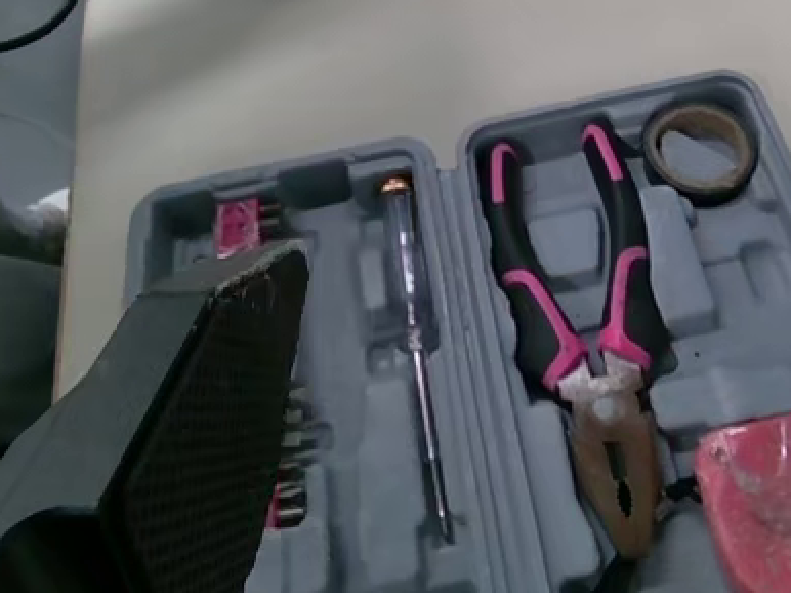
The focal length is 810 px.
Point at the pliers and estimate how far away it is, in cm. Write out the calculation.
Position in the image: (613, 429)
Edges: (517, 362), (665, 328)
Span in the image = sqrt((665 - 517)^2 + (362 - 328)^2) = 152 px
True span: about 5.1 cm
Distance = focal length * true span / span in the image = 810 * 5.1 / 152 = 27.2 cm
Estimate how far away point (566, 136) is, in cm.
32.0
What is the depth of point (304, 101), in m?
0.35
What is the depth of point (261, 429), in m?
0.08
